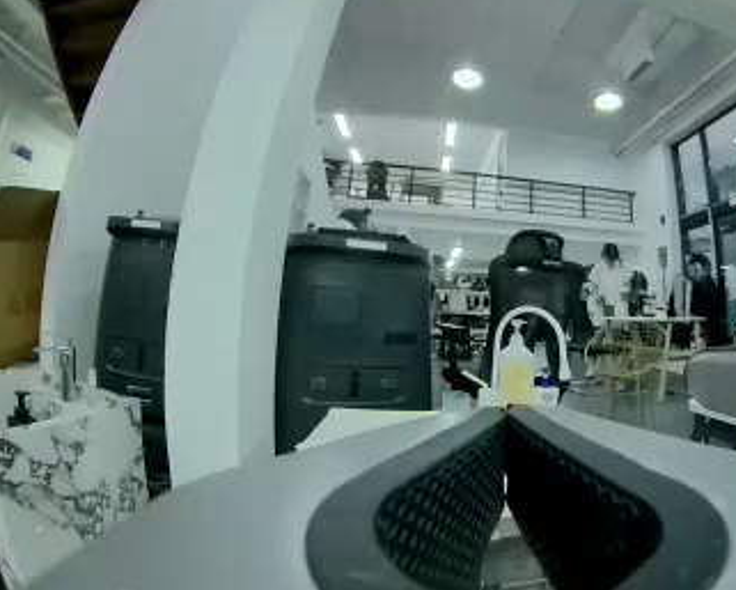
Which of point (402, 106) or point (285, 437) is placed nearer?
point (285, 437)

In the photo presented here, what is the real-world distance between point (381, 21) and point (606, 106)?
4.147 m

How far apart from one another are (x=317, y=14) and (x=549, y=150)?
6327 millimetres

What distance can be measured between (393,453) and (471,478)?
0.025 meters

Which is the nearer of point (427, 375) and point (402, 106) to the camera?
point (427, 375)

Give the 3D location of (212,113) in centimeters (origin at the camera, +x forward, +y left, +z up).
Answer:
(95.1, 47.8, 48.6)

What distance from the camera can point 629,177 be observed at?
533.9cm

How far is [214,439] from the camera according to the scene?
910mm

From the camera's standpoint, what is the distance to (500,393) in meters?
0.896

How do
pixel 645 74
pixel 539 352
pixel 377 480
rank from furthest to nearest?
pixel 645 74 > pixel 539 352 > pixel 377 480

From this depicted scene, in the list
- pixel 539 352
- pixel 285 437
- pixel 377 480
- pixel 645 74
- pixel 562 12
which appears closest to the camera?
pixel 377 480

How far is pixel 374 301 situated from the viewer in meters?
1.218

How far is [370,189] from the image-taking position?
633.4 cm

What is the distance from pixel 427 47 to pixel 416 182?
2.540 meters

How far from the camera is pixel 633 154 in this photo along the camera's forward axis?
529.0 centimetres

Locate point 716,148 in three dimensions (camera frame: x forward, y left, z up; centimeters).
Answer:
(361.7, -597.1, 249.3)

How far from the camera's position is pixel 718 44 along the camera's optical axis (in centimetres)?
224.9

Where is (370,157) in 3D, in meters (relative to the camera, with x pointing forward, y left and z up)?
(6.337, 0.063, 2.541)

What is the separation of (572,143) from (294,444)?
706.2cm

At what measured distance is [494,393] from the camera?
0.907 metres

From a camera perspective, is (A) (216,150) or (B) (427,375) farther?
(B) (427,375)

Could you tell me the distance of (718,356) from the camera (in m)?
0.091

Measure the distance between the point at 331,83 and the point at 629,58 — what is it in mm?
4876
